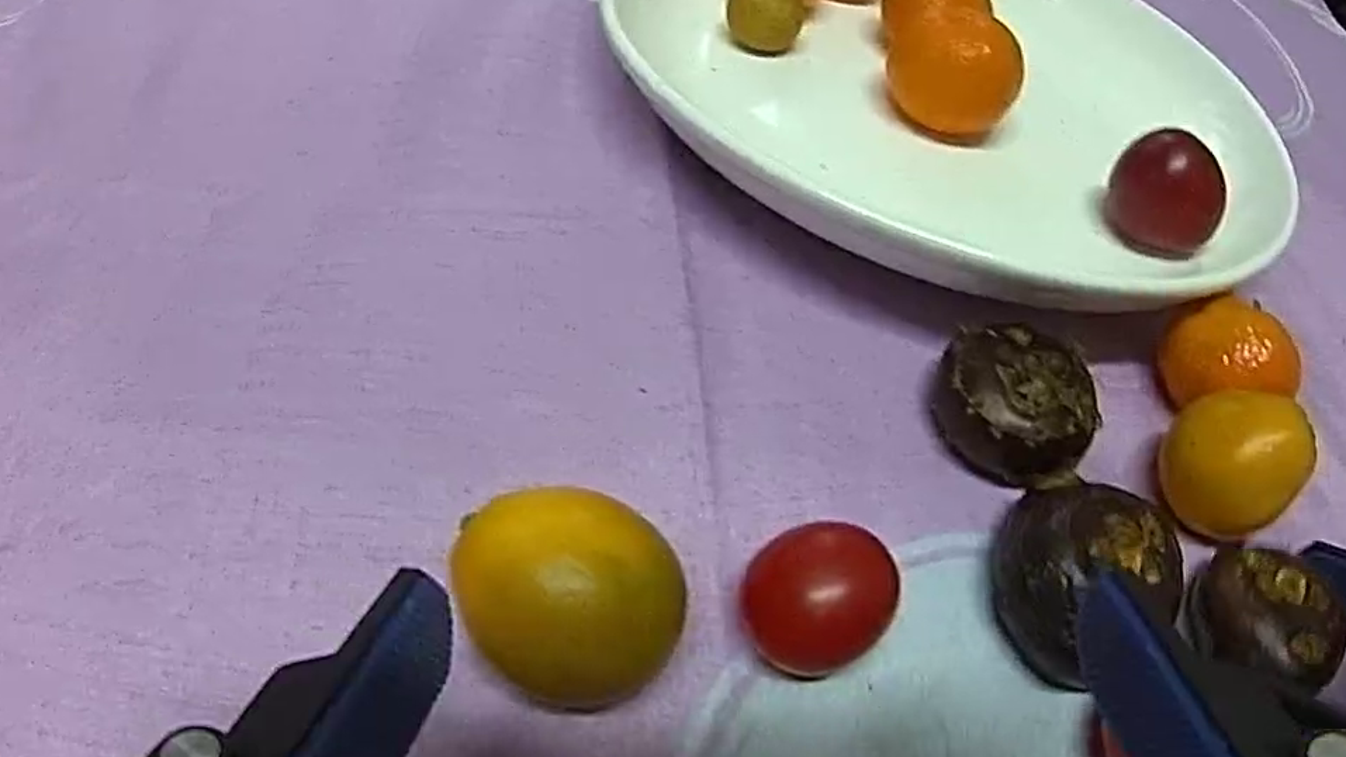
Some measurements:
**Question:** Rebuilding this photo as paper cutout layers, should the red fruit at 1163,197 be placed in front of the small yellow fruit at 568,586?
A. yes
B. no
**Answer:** B

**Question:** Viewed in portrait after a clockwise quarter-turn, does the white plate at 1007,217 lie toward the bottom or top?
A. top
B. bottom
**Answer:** B

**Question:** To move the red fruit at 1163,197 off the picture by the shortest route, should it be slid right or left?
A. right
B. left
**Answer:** A

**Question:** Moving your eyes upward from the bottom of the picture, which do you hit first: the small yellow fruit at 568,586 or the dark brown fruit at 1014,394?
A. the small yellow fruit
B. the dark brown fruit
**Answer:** A

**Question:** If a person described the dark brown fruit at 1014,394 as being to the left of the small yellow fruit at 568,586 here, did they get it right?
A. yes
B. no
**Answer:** B

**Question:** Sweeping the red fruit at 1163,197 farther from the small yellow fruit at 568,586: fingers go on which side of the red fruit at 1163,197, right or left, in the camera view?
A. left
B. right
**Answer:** A

